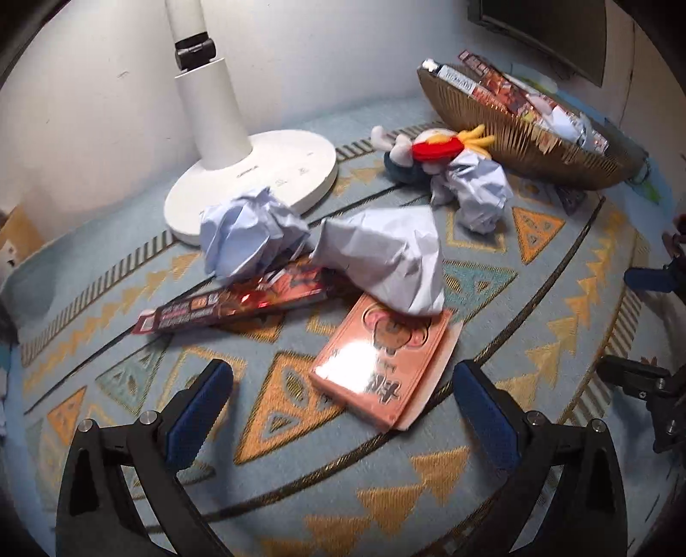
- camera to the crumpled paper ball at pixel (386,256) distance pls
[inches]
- 3.8 inches.
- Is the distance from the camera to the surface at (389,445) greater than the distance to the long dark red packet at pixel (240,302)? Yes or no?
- No
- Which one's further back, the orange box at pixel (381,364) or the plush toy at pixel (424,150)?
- The plush toy is further away.
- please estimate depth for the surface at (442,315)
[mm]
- I'd estimate 107 millimetres.
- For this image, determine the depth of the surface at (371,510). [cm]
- That's 8.0 centimetres.
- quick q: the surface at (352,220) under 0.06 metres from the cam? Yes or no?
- No
